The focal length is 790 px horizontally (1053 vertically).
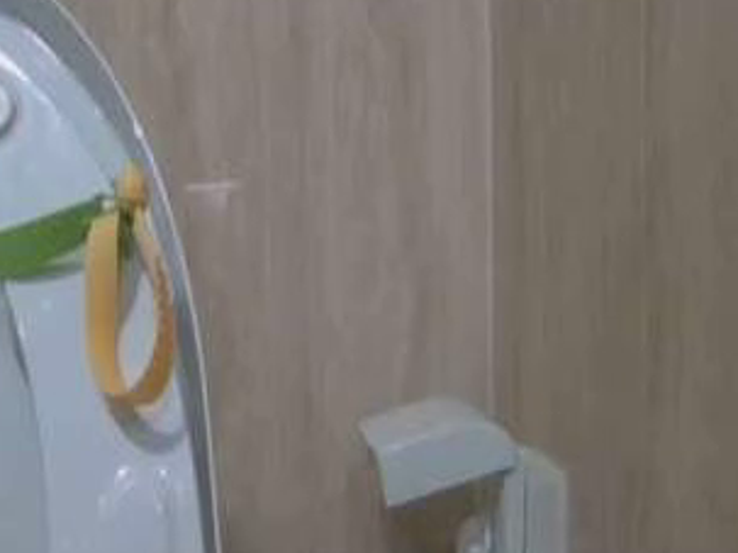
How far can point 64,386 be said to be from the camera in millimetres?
375

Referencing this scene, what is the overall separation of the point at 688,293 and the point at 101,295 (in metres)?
0.35

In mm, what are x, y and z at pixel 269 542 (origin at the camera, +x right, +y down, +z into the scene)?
(-89, 174, 667)

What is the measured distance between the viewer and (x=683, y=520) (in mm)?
512

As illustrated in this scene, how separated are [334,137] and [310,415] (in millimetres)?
185

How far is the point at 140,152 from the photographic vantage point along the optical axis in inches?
16.97

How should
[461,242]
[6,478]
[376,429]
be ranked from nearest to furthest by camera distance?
[6,478] < [376,429] < [461,242]

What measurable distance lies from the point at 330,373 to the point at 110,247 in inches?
13.39

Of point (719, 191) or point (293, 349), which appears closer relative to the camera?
point (719, 191)

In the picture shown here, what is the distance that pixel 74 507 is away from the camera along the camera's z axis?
0.35 m

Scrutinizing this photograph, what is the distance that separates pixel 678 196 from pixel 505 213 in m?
0.21

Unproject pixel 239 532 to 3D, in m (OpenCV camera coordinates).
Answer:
(-0.115, 0.169, 0.669)

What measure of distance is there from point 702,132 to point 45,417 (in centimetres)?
40.0

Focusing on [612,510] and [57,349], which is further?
[612,510]

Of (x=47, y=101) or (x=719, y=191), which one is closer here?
(x=47, y=101)

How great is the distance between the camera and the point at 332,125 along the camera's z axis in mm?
707

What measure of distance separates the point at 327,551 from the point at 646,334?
0.958ft

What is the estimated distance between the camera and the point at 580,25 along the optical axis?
25.59 inches

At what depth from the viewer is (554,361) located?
0.67m

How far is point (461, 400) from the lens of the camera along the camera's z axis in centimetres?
70.8

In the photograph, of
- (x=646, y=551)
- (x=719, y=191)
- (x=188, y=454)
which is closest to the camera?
(x=188, y=454)

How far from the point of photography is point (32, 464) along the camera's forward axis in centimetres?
43.1

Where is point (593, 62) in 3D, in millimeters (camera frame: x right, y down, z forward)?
(163, -119, 632)
